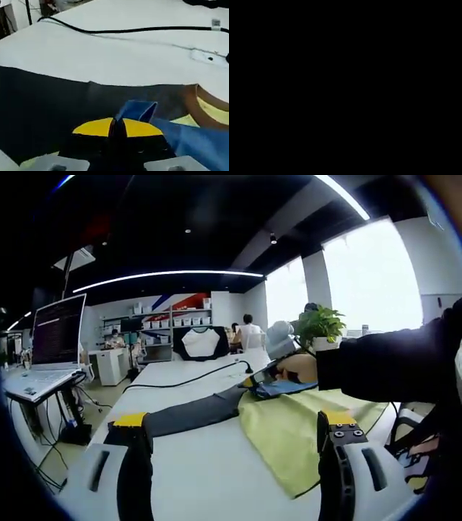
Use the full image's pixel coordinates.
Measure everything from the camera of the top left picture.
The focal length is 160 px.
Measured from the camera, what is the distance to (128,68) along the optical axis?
253mm

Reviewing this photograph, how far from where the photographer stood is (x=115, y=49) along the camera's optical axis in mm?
298

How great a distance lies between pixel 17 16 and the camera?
5.168 ft

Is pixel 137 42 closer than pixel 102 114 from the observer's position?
No

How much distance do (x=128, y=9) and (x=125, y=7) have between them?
1.44 inches

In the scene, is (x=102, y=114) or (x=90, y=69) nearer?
(x=102, y=114)

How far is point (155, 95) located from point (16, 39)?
36.5cm

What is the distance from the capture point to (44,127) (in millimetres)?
168

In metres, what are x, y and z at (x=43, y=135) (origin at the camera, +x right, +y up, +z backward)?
(-0.076, -0.060, -0.158)

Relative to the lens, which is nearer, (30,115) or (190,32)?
(30,115)

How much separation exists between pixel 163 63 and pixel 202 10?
438 mm

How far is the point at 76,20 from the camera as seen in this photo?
17.10 inches

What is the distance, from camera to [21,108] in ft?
0.606

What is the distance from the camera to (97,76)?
9.41 inches

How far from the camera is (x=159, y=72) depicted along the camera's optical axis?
0.240m

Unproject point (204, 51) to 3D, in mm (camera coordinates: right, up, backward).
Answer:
(181, 60, -279)

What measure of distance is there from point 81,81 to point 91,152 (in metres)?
0.160
